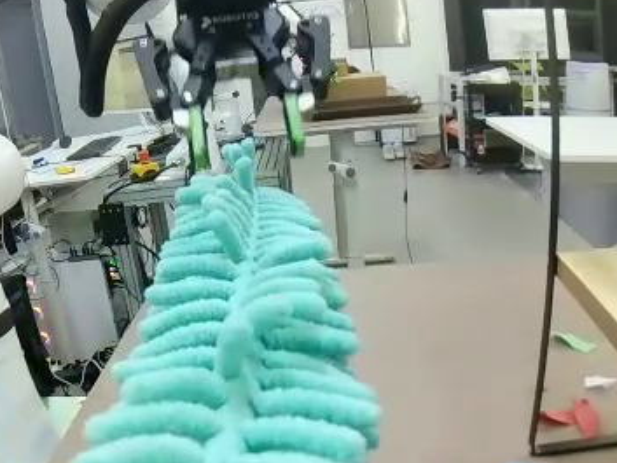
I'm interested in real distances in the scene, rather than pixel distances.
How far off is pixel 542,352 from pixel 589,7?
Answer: Pixel 542,352 lies at a distance from pixel 589,7 of about 6.18 metres.
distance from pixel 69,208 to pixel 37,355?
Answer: The distance from pixel 69,208 to pixel 37,355 is 0.56 metres.
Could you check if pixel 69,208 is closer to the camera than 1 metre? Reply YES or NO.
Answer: NO
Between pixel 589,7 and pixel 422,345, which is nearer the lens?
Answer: Looking at pixel 422,345 and pixel 589,7, the camera sits closer to pixel 422,345.
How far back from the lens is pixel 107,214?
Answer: The camera is separated from pixel 107,214 by 2.07 metres.
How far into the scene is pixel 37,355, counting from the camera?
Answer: In camera coordinates, pixel 37,355 has a depth of 2.04 metres.
